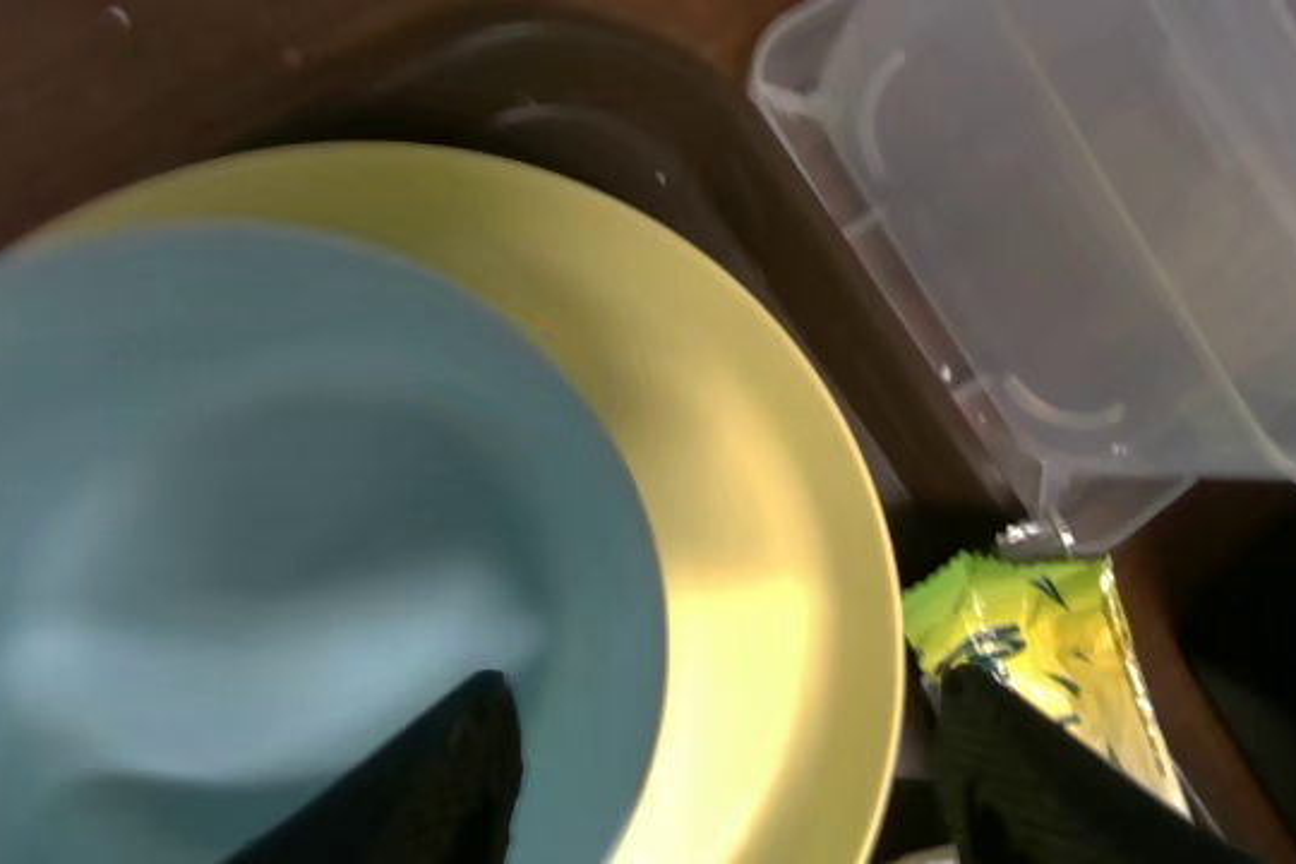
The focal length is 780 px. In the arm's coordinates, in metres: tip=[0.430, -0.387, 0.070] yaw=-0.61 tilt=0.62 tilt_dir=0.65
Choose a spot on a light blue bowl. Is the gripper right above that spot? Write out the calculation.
Light blue bowl: pixel (260, 529)
Where the gripper would land: (645, 643)
Offset right in the picture ≈ -0.072 m
Offset up in the picture ≈ 0.021 m
Picture right, in the arm's axes = (cos(yaw), sin(yaw)) = (cos(-0.61), sin(-0.61)) = (0.820, -0.573)
Picture up, in the arm's axes = (-sin(yaw), cos(yaw)) = (0.573, 0.820)
Move = offset right · picture right + offset up · picture up = -0.072 · (0.820, -0.573) + 0.021 · (0.573, 0.820) = (-0.047, 0.058) m
New position = tip + move = (0.430, -0.387) + (-0.047, 0.058) = (0.383, -0.329) m
Length of the move = √((-0.047)² + 0.058²) = 0.075 m
Lined up (within 0.02 m)? 0.075 ≥ 0.02, so no
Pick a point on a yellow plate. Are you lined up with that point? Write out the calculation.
Yellow plate: pixel (762, 598)
Where the gripper would land: (645, 643)
Offset right in the picture ≈ 0.023 m
Offset up in the picture ≈ 0.009 m
Picture right, in the arm's axes = (cos(yaw), sin(yaw)) = (cos(-0.61), sin(-0.61)) = (0.820, -0.573)
Picture up, in the arm's axes = (-sin(yaw), cos(yaw)) = (0.573, 0.820)
Move = offset right · picture right + offset up · picture up = 0.023 · (0.820, -0.573) + 0.009 · (0.573, 0.820) = (0.024, -0.006) m
New position = tip + move = (0.430, -0.387) + (0.024, -0.006) = (0.454, -0.393) m
Length of the move = √(0.024² + (-0.006)²) = 0.025 m
Lined up (within 0.02 m)? 0.025 ≥ 0.02, so no
